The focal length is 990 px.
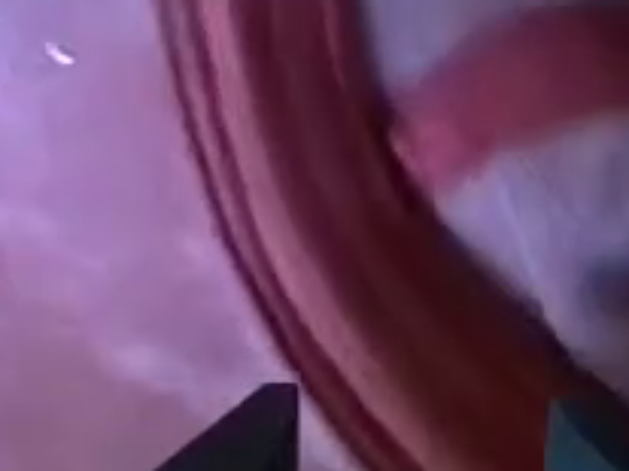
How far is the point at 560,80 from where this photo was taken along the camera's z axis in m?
0.126

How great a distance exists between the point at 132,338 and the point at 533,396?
57 mm

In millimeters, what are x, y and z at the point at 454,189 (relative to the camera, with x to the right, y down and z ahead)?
(18, -6, 127)

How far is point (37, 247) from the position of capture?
143 mm

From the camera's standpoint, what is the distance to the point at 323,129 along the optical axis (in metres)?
0.130

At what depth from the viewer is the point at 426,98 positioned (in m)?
0.130

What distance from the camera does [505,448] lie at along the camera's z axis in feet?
0.395

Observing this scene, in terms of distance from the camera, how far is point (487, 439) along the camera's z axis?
120 millimetres

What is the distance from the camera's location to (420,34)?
0.437 feet

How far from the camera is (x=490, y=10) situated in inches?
5.25

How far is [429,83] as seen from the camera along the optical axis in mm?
131

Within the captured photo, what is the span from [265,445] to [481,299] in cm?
4.7

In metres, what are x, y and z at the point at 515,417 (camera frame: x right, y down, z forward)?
(0.025, 0.023, 0.122)

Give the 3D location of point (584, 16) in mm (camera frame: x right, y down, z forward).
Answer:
(37, -30, 133)
